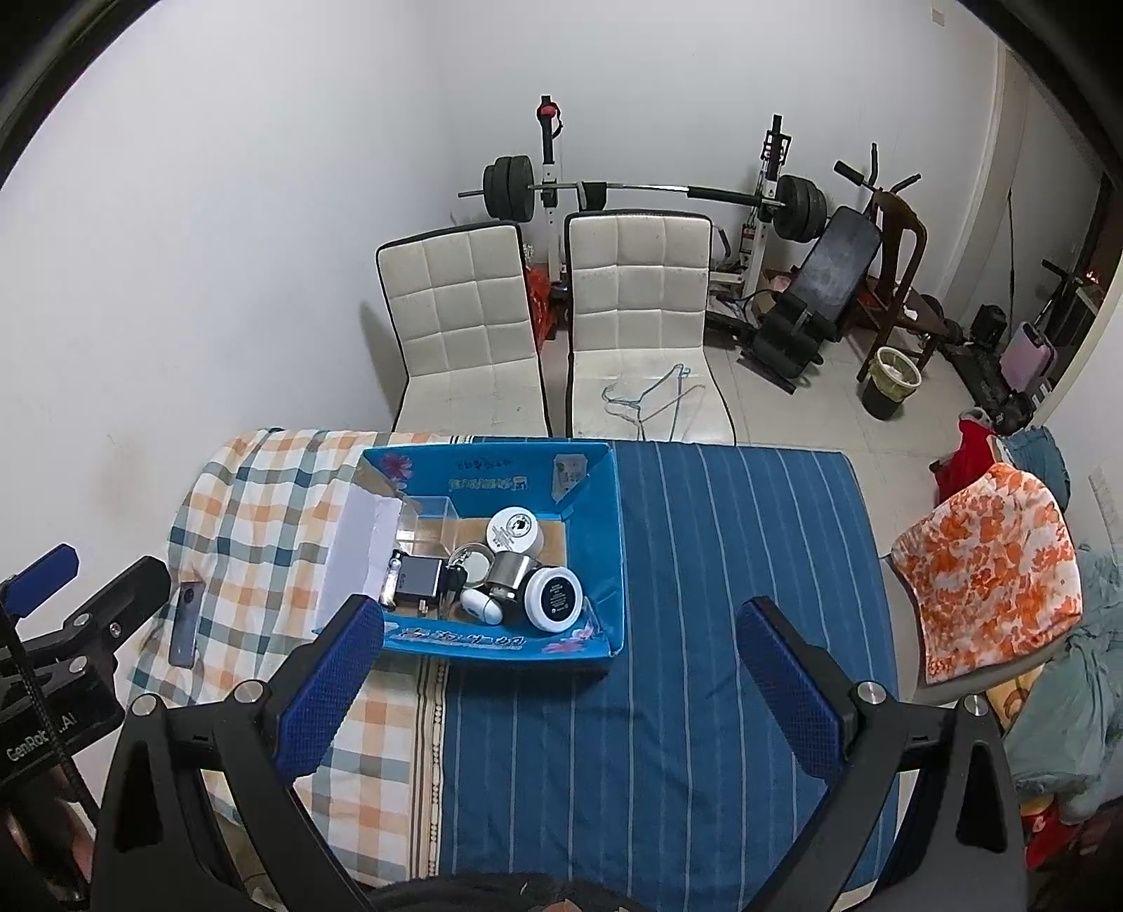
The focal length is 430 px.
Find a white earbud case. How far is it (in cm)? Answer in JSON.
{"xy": [481, 605], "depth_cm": 47.9}
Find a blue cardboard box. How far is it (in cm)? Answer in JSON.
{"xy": [603, 519], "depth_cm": 48.1}
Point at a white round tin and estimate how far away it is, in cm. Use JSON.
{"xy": [514, 529], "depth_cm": 53.0}
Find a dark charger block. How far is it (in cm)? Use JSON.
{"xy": [417, 580], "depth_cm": 50.7}
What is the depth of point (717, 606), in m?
0.50
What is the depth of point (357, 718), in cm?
43.5
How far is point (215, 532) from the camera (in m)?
0.57
